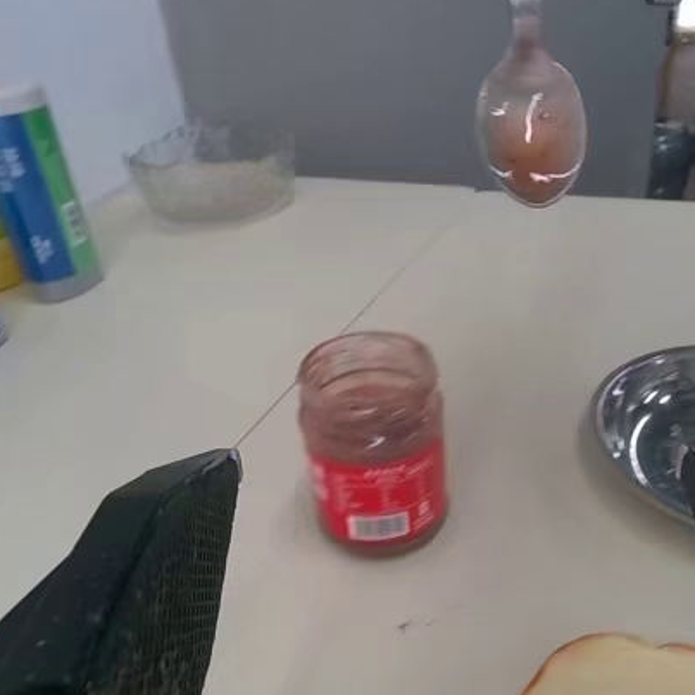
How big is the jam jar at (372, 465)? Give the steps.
Actual size ≈ 8.9 cm
Opposite edges: (368, 333), (376, 554)
Size in the image = √((376 − 368)² + (554 − 333)²) = 221 px
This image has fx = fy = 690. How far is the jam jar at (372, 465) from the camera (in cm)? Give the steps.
Depth = focal length × actual size / size in the image = 690 × 8.9 / 221 = 27.8 cm
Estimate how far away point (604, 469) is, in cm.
31.6
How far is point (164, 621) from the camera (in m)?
0.070
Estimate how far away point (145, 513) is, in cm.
7.1
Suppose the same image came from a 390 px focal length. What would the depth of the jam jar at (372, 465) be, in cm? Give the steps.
Depth = focal length × actual size / size in the image = 390 × 8.9 / 221 = 15.7 cm
